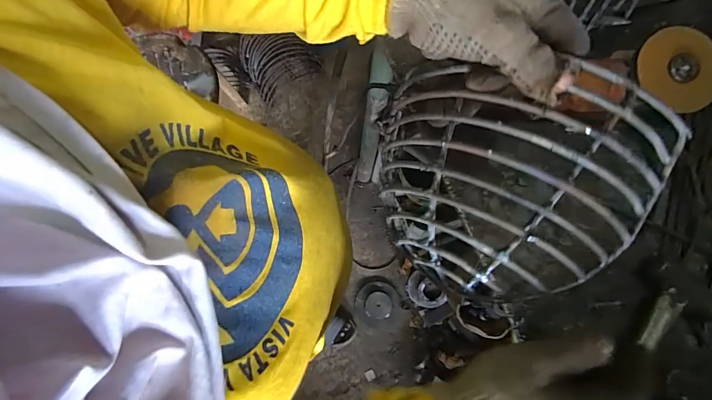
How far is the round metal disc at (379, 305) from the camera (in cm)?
126.3
